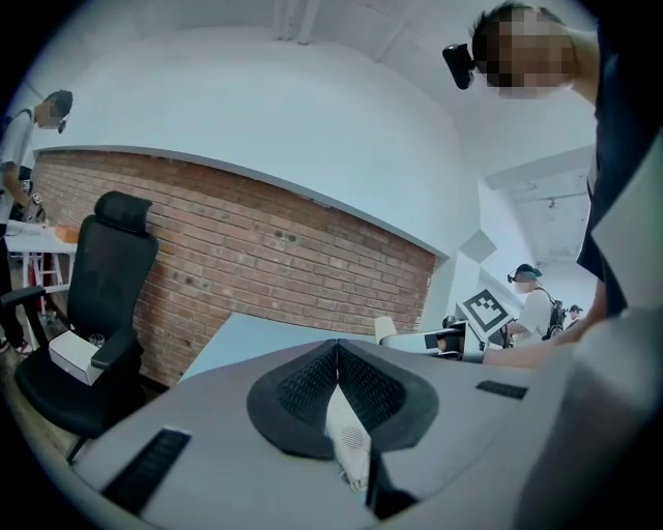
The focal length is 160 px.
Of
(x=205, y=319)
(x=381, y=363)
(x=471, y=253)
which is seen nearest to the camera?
(x=381, y=363)

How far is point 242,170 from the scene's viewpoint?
23.94 inches

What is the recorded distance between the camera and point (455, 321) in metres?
0.186

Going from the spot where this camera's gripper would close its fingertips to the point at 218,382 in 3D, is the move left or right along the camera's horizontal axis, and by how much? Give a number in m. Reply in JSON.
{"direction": "left", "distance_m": 0.060}

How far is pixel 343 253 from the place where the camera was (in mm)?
890

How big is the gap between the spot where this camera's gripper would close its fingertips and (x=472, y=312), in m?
0.186

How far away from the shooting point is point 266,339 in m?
0.572

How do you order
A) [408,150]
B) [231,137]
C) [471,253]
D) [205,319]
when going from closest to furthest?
1. [231,137]
2. [205,319]
3. [408,150]
4. [471,253]

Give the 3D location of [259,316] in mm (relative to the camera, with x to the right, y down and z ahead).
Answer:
(-388, 275, 743)

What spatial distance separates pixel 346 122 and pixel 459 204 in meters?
1.027

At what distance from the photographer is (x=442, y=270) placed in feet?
3.460

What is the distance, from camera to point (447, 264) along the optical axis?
1034 millimetres

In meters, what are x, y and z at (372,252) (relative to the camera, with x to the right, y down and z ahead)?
(0.236, -0.070, 0.953)

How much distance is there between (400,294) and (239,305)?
39.15 inches

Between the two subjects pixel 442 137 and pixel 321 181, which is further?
pixel 442 137

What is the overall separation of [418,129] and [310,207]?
1.091 metres

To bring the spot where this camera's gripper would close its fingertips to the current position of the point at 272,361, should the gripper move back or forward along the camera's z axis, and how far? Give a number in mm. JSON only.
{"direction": "back", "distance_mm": 35}

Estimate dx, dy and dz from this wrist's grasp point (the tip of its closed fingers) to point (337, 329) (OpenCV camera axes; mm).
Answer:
(8, 340, 773)

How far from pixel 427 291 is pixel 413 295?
15.6 centimetres

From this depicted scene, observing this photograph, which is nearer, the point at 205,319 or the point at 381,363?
the point at 381,363

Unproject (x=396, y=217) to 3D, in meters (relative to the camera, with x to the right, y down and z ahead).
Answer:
(0.351, -0.259, 0.836)

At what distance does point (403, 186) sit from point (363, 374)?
102.3 cm

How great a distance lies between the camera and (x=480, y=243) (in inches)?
36.23

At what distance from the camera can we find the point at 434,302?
104.6 centimetres

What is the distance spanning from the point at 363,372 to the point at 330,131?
100.2cm

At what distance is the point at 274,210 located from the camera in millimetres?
762
